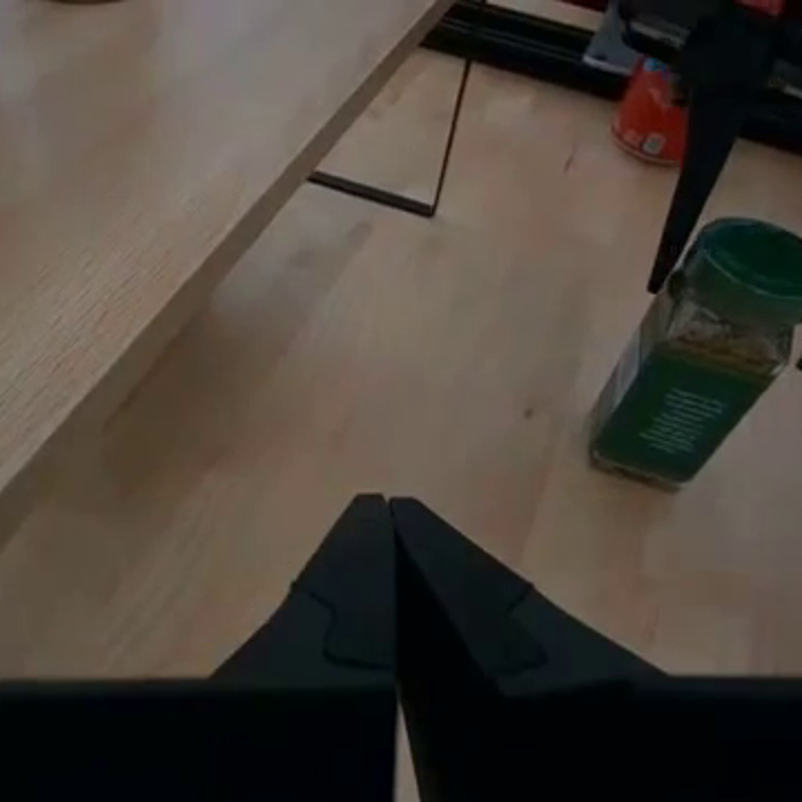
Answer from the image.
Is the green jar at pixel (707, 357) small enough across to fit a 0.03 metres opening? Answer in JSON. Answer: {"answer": false}
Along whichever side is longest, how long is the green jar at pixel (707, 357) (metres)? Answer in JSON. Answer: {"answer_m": 0.115}
